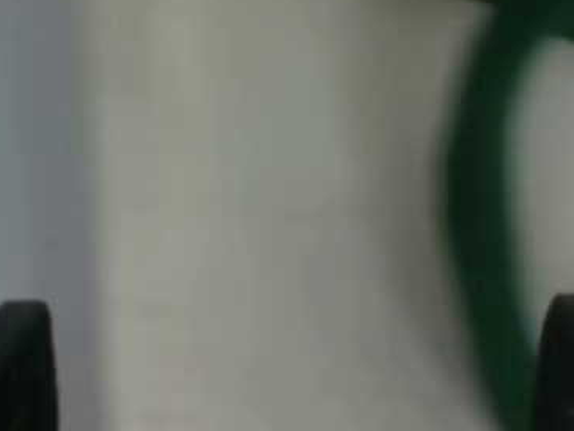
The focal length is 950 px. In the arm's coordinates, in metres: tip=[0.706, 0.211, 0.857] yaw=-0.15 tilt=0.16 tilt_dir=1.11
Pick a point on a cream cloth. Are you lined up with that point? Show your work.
Cream cloth: pixel (275, 224)
Spot straight below the gripper: (256, 137)
Error right in the picture ≈ 0.006 m
Error up in the picture ≈ -0.023 m
Picture right, in the arm's axes = (cos(yaw), sin(yaw)) = (cos(-0.15), sin(-0.15)) = (0.989, -0.149)
Picture up, in the arm's axes = (-sin(yaw), cos(yaw)) = (0.149, 0.989)
Move = error right × picture right + error up × picture up = 0.006 × (0.989, -0.149) + (-0.023) × (0.149, 0.989) = (0.003, -0.024) m
New position = tip + move = (0.706, 0.211) + (0.003, -0.024) = (0.709, 0.187) m
Distance to move = √(0.003² + (-0.024)²) = 0.024 m
Lined up (within 0.02 m)? 0.024 ≥ 0.02, so no
